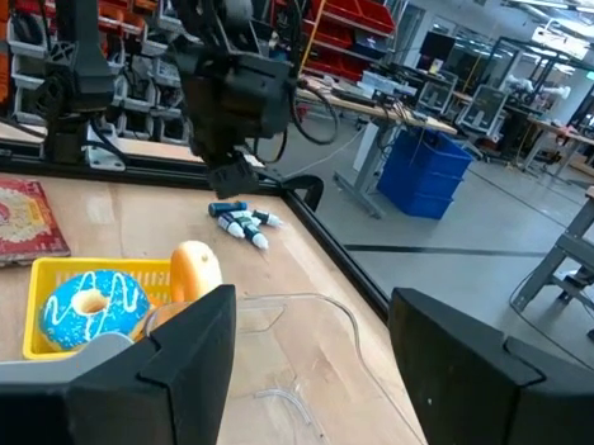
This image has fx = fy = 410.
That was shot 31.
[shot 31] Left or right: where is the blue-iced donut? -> left
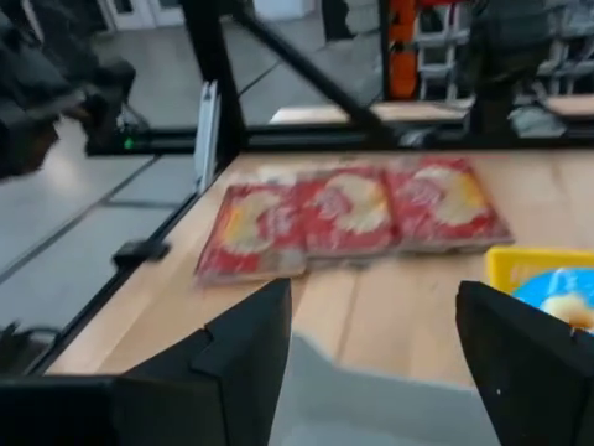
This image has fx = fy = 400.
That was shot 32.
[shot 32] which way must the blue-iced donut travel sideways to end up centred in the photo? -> left
